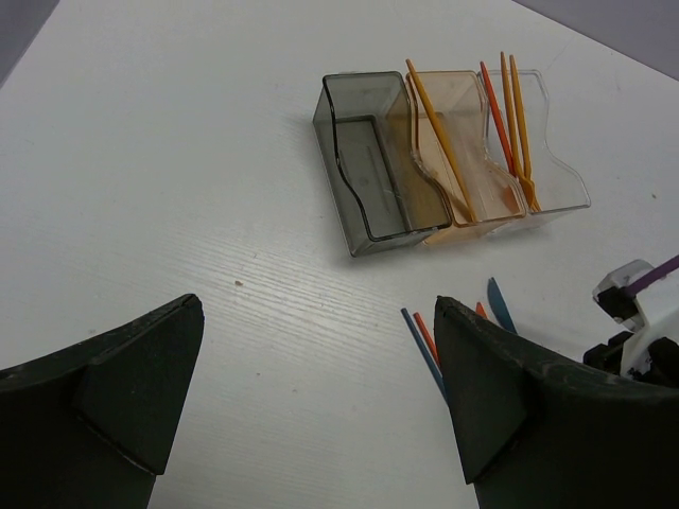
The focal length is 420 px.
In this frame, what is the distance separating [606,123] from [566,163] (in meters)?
0.11

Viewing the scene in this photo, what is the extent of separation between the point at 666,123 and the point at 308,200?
53.4 centimetres

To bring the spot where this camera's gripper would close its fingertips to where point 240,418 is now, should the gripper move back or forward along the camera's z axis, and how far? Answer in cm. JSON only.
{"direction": "forward", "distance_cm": 18.7}

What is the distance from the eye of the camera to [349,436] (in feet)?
1.16

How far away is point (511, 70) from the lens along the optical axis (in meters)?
0.43

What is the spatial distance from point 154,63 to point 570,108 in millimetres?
500

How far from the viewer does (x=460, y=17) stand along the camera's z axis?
1.739 feet

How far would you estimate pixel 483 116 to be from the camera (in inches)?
16.62

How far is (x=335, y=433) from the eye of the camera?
35.1cm

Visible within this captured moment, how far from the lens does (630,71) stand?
587mm

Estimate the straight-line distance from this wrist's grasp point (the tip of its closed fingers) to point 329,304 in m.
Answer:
0.23

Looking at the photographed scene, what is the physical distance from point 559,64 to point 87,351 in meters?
0.65

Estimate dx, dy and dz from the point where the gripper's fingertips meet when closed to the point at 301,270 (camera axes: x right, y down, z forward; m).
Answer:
(-0.022, -0.005, 0.234)

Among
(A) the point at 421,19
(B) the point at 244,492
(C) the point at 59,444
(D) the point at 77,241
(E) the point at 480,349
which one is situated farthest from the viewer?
(A) the point at 421,19

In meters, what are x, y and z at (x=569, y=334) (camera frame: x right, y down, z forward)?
(0.251, 0.080, 0.435)

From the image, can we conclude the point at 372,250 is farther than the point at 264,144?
No

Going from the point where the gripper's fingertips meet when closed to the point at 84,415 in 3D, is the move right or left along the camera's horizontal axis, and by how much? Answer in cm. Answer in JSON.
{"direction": "left", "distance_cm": 4.3}

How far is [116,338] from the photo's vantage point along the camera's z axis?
100mm

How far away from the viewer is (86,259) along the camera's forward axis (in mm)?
340

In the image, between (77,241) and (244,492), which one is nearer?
(244,492)

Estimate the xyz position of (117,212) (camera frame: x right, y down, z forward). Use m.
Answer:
(-0.185, -0.040, 0.357)

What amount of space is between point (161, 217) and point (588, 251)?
0.46 m

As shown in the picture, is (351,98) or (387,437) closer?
(387,437)

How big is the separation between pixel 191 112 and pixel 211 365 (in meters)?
0.24

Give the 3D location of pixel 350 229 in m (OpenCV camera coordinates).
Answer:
(0.018, -0.027, 0.392)

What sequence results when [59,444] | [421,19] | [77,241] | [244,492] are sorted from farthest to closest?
[421,19], [77,241], [244,492], [59,444]

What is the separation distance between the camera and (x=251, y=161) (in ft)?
1.32
